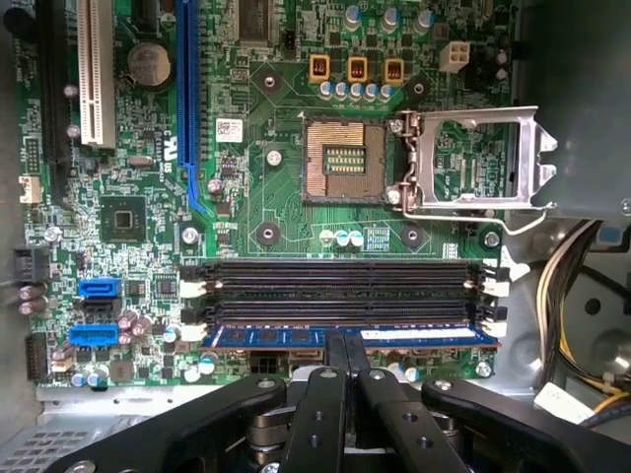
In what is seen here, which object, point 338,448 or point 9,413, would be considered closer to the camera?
point 338,448

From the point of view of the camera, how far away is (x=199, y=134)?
19.2 centimetres

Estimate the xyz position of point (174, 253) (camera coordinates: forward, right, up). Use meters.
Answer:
(0.197, -0.072, -0.006)

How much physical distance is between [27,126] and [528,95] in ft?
0.83

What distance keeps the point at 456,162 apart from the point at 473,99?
0.109ft

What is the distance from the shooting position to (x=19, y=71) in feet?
0.60

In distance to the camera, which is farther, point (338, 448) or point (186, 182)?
point (186, 182)

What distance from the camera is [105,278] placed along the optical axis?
0.639ft

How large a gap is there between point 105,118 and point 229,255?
0.09m

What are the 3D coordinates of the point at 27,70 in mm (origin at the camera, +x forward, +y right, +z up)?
(183, -137, 81)

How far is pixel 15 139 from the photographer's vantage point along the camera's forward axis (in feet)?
0.60

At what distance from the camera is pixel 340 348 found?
156 millimetres

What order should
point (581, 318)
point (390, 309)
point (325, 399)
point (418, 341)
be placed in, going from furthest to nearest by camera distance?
point (581, 318) > point (390, 309) > point (418, 341) > point (325, 399)

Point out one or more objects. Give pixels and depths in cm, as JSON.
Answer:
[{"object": "ram", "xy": [276, 336], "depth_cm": 18.1}, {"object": "open processor socket", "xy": [340, 158], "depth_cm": 19.8}]

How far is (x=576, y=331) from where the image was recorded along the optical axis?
0.23 metres

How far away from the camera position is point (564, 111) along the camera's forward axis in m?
0.17

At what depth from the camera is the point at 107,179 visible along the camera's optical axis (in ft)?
0.63

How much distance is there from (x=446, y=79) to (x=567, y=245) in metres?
0.11
